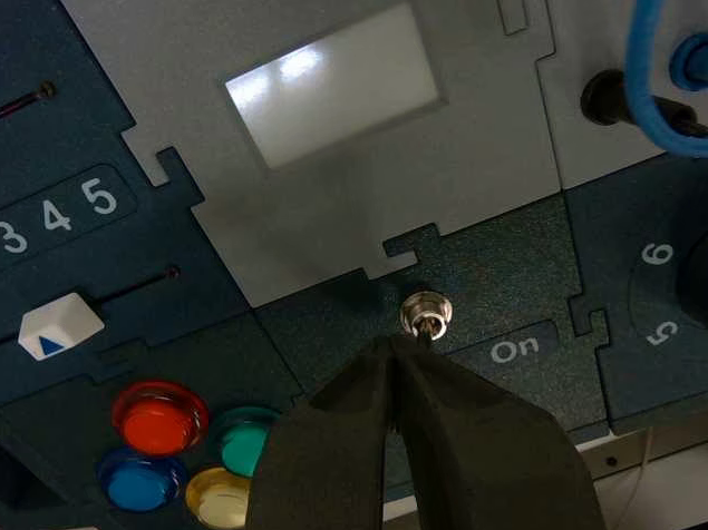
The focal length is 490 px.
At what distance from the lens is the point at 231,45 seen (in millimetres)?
115

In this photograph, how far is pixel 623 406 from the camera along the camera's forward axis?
178 mm

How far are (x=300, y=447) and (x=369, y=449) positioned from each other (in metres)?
0.011

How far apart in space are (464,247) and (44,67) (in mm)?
118

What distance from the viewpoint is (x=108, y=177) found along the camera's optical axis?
0.417ft

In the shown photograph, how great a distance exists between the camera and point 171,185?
0.129m

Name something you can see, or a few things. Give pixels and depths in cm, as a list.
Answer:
- small silver top switch (426, 314): 14.7 cm

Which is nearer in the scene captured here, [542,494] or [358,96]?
[542,494]

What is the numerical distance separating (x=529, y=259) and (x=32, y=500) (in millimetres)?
209

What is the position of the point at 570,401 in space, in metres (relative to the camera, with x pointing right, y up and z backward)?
(0.080, -0.050, -0.176)

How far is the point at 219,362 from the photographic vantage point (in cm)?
15.8

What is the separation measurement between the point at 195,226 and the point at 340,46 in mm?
62

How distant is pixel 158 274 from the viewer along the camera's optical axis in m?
0.142

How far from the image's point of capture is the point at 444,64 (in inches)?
4.72

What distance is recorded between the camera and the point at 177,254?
139 millimetres

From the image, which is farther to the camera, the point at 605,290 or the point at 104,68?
the point at 605,290

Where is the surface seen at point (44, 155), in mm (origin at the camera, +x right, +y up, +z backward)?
(-79, 28, -123)
